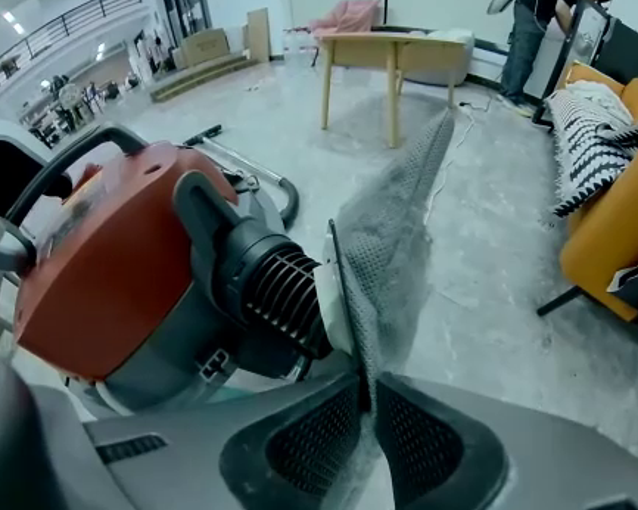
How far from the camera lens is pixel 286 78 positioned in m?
2.13

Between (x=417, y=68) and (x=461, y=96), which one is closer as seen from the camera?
(x=417, y=68)

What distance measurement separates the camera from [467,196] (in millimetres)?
668

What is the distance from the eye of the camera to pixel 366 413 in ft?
0.31

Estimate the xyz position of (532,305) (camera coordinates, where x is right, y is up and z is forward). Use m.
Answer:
(0.545, -0.129, 0.404)

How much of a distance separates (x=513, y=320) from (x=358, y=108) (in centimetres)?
142.4

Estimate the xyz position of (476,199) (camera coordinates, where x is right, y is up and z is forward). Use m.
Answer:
(0.546, 0.206, 0.653)

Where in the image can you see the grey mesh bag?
(394,220)

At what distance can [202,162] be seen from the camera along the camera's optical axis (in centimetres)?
16.1

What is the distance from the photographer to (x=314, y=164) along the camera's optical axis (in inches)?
35.59

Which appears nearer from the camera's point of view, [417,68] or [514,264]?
[514,264]

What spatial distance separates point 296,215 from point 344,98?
126.1 cm

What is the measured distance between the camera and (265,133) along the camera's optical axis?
119.2 centimetres

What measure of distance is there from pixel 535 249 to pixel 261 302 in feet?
2.60

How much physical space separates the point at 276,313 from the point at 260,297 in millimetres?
13

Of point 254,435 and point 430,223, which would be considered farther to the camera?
point 430,223

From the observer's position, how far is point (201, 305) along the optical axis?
0.462ft

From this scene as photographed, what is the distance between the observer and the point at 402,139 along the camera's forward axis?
956 millimetres
